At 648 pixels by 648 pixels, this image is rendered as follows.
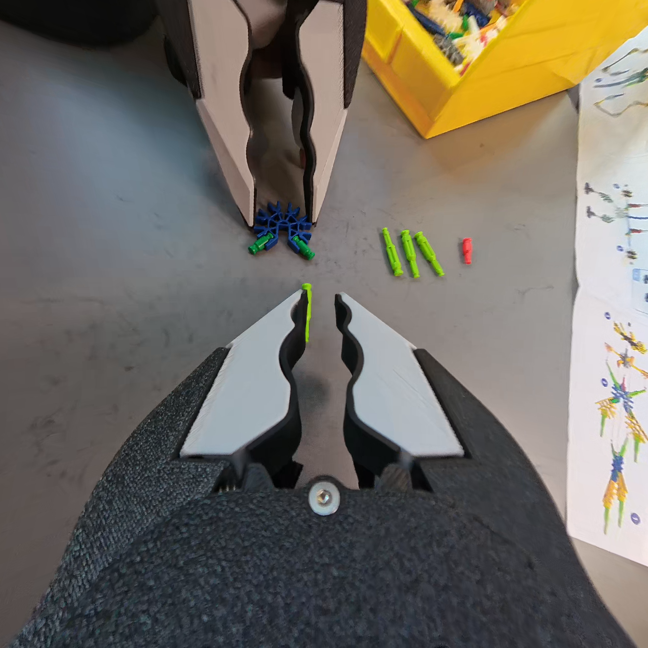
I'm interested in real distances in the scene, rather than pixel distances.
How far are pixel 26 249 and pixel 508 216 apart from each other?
1.112 feet

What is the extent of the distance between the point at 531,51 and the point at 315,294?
0.237m

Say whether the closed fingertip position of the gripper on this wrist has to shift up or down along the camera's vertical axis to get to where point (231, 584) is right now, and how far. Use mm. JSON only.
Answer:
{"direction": "down", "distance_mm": 54}

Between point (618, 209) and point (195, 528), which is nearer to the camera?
point (195, 528)

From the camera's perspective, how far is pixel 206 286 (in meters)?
0.161

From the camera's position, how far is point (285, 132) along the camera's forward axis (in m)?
0.207

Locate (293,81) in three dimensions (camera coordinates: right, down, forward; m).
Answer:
(-0.019, -0.146, 0.164)

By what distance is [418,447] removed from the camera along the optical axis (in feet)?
0.213

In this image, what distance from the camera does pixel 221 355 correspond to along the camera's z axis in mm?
93

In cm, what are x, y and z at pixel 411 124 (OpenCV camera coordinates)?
(7.9, -17.9, 24.3)

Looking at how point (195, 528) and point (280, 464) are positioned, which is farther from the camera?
point (280, 464)

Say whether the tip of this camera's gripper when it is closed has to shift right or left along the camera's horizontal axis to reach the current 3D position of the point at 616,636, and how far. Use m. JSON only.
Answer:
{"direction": "right", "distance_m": 0.043}

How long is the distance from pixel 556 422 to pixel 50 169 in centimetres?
36.2

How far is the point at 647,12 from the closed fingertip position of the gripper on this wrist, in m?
0.398

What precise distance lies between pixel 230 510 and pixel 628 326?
1.117 feet

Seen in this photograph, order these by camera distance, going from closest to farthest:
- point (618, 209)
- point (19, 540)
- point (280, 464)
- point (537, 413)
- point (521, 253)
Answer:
point (280, 464) → point (19, 540) → point (537, 413) → point (521, 253) → point (618, 209)

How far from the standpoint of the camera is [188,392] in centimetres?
7.9

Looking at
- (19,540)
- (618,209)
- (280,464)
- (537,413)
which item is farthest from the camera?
(618,209)

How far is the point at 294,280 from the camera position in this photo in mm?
176

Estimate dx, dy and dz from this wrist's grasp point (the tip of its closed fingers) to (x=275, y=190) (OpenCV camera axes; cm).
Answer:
(-3.4, -7.9, 3.8)

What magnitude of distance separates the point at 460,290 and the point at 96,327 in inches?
9.12

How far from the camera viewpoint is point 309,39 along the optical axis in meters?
0.135

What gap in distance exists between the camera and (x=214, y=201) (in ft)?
0.582

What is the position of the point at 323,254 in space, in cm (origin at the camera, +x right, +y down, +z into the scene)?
(-0.1, -4.7, 18.6)

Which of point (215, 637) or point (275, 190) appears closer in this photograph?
point (215, 637)

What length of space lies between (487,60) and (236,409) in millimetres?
256

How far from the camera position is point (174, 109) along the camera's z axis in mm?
189
